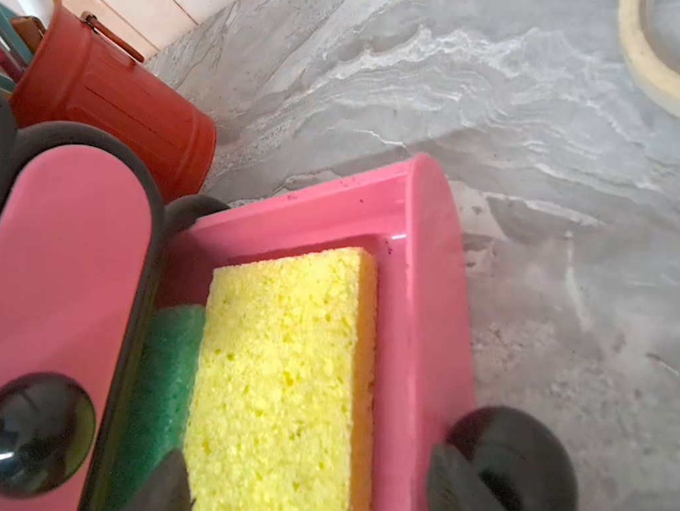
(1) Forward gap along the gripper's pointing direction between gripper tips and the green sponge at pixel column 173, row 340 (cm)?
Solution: About 9 centimeters.
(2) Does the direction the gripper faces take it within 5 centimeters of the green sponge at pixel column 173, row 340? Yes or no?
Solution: No.
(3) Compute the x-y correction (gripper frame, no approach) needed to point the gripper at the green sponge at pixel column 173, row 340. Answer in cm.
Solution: Shift 6 centimeters left and 4 centimeters down.
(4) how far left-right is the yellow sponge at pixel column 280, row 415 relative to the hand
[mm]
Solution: Left by 13 millimeters.
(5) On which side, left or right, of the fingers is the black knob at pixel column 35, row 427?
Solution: Left.
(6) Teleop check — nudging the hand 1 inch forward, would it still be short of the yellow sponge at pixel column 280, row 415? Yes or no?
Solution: Yes.
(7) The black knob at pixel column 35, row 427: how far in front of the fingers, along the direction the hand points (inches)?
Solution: About 1 inch.
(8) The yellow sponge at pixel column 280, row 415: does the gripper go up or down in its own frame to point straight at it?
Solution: Move down.
